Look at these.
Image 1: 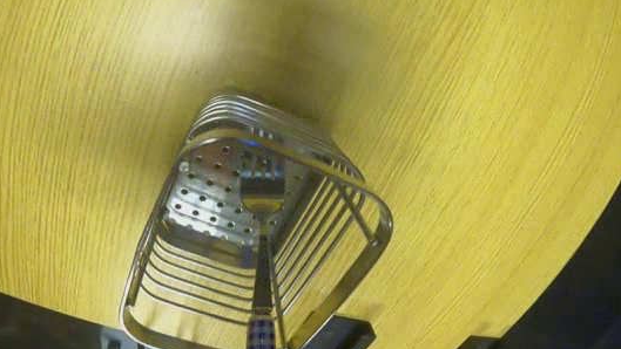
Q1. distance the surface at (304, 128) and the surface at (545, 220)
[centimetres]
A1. 22.3

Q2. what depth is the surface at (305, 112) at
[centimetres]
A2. 21.5

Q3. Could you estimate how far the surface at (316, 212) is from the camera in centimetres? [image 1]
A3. 23.4

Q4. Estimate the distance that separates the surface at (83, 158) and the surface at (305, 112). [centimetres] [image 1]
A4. 13.3

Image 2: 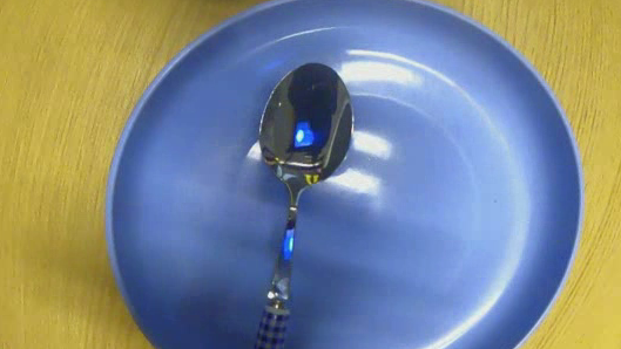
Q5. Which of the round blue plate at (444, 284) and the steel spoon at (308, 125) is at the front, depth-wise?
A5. steel spoon

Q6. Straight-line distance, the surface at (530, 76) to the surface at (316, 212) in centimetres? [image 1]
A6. 18.2

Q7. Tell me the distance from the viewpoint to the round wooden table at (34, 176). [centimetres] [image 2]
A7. 15.8

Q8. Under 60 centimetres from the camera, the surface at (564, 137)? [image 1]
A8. Yes

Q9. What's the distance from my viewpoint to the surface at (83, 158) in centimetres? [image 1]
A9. 19.8

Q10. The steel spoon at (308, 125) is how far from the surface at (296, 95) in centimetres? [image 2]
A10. 1.4

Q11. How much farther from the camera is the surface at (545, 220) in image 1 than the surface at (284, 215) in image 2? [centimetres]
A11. 11.2

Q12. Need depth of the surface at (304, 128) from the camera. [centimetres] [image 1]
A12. 19.6

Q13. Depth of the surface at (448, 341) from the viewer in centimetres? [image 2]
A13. 16.9

